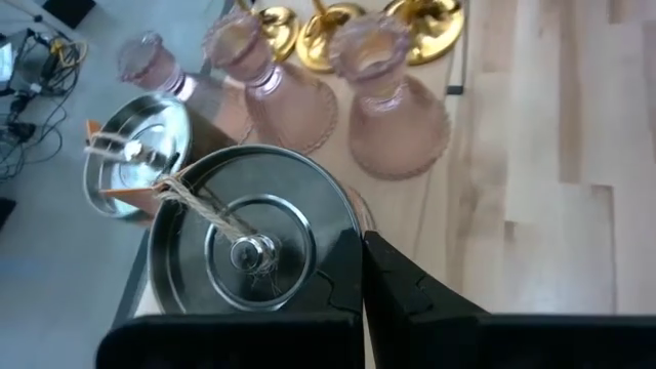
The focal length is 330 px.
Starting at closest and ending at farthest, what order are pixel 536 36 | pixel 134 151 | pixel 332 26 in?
pixel 134 151
pixel 332 26
pixel 536 36

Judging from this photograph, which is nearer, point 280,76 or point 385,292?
point 385,292

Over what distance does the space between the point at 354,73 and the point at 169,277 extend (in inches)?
4.62

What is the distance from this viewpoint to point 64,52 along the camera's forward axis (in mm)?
2556

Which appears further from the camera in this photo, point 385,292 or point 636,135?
point 636,135

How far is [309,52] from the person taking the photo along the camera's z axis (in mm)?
272

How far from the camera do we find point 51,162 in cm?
212.8

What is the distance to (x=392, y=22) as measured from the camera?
0.15m

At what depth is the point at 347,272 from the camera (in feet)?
0.25

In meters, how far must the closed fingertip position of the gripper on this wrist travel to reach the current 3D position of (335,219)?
0.01

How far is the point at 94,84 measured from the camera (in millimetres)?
2274

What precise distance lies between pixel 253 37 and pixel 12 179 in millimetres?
2894

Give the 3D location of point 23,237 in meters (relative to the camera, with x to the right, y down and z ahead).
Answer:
(-1.846, 0.294, 1.971)

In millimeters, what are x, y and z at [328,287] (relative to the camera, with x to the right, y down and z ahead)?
(0, 20, 68)

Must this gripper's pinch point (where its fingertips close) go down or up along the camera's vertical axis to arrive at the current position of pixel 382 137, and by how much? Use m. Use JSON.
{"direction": "up", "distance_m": 0.050}

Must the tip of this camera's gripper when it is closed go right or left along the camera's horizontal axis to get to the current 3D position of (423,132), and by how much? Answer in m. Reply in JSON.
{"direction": "right", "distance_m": 0.048}

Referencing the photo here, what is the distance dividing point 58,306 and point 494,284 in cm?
214.1

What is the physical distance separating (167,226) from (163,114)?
0.288 ft

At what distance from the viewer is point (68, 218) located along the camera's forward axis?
189.8 cm

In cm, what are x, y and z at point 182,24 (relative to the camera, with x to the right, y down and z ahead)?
(-96.7, -107.4, 215.3)

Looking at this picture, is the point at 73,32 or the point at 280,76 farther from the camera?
the point at 73,32

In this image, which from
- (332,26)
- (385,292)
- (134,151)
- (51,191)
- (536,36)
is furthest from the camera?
(51,191)

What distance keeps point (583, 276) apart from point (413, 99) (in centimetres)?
24.3

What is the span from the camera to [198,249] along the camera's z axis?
0.13 metres

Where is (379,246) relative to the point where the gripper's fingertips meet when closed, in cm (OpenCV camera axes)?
(0.4, -0.3, -1.7)

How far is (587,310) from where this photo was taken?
28.5 cm

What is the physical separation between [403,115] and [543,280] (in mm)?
228
